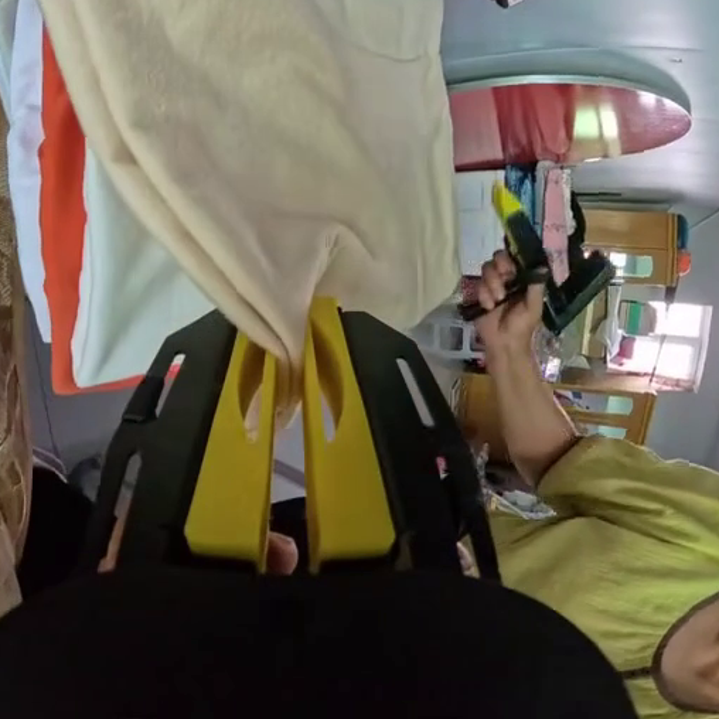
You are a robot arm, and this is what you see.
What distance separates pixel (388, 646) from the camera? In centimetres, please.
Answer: approximately 4.9 centimetres
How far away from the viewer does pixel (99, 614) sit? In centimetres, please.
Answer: approximately 4.4 centimetres
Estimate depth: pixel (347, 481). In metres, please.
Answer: approximately 0.076 metres
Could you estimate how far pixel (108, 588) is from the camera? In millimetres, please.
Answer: approximately 47 millimetres
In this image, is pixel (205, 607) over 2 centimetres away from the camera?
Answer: yes
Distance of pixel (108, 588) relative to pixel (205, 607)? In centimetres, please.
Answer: approximately 1.6 centimetres
